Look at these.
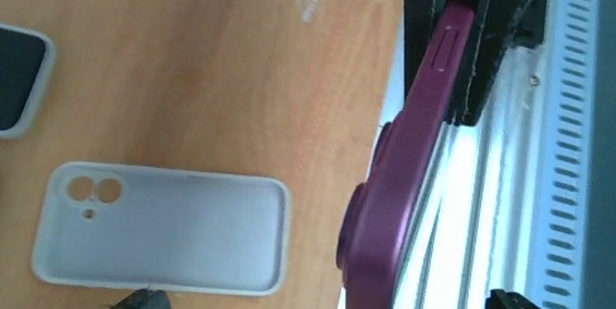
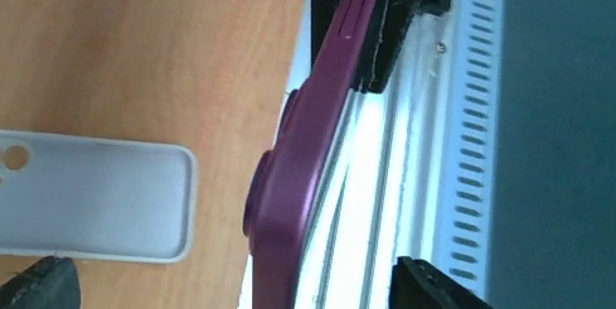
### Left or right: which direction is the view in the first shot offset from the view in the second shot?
left

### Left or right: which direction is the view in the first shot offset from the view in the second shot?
left

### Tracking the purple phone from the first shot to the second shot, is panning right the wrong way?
yes

